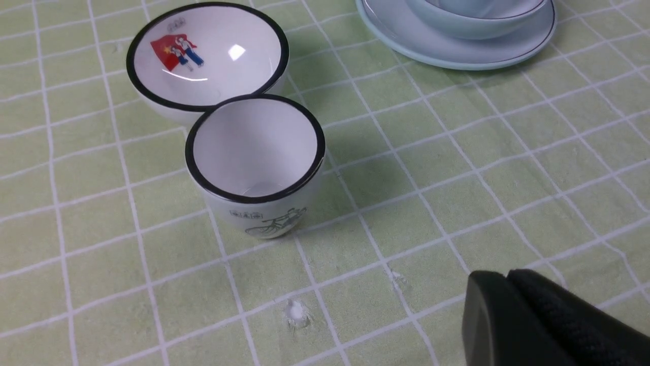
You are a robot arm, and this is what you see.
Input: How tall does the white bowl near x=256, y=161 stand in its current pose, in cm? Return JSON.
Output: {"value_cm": 7.6}
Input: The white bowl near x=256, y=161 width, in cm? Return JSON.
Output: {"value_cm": 7.8}
